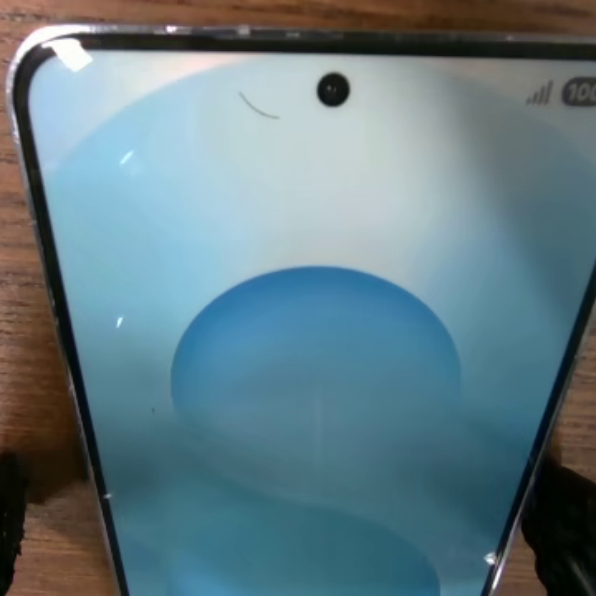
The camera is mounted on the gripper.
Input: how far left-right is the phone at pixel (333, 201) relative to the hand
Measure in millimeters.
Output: 7 mm right
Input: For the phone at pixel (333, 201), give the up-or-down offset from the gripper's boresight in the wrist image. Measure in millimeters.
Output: 55 mm up
